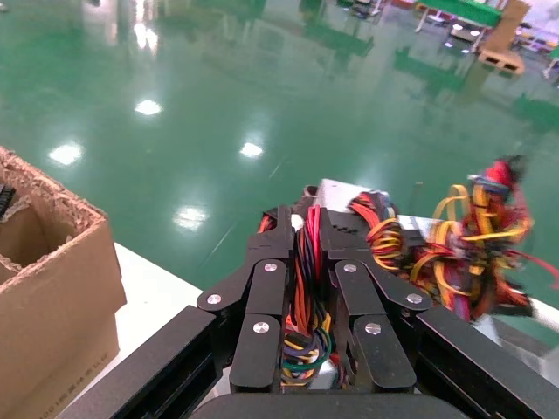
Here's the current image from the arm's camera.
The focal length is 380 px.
Need to know the nearer one: the surface at (334, 122) or the surface at (402, 202).
Options: the surface at (334, 122) | the surface at (402, 202)
the surface at (402, 202)
Estimate depth: the surface at (400, 260).
Options: 32 cm | 66 cm
32 cm
Report the depth value at the surface at (528, 99).
Options: 225 cm | 343 cm
343 cm
How much more depth does the surface at (555, 258) have than the surface at (106, 261)?
Options: 723 cm | 426 cm | 252 cm | 148 cm
148 cm
Taking 400 cm as the threshold, is the surface at (335, 120) beyond it from the camera?
Options: Yes | No
No
